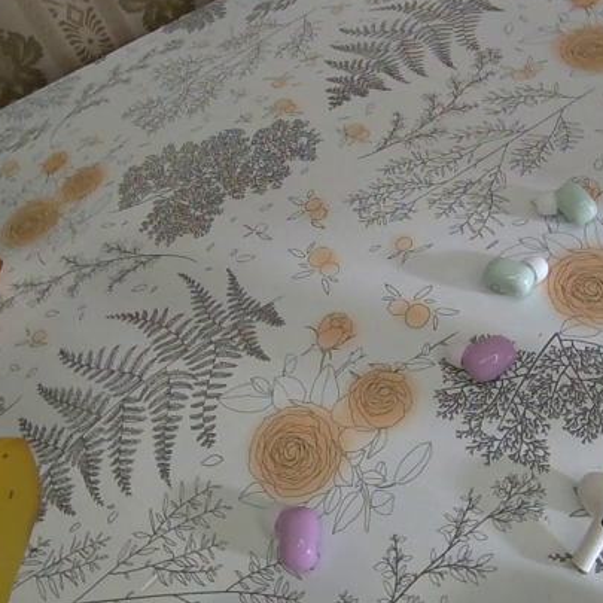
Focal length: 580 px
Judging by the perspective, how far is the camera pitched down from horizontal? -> 54°
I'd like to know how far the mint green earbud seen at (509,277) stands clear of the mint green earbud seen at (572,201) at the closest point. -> 2.9 centimeters
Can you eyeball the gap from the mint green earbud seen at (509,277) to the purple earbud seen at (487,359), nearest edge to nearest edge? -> 2.4 centimeters
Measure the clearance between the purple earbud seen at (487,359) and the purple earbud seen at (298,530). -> 8.1 centimeters
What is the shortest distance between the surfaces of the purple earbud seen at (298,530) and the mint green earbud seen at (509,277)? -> 12.1 centimeters
